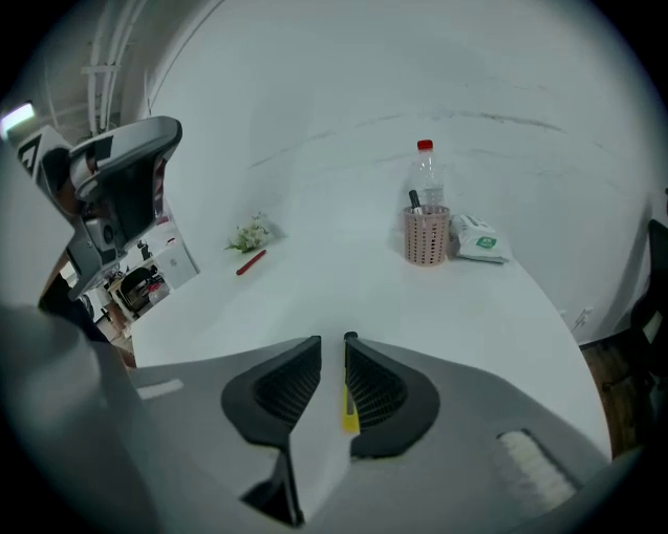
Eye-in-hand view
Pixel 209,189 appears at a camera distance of 25.8 inches.
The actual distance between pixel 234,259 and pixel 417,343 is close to 23.7 inches.
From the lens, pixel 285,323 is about 8.7 inches away.
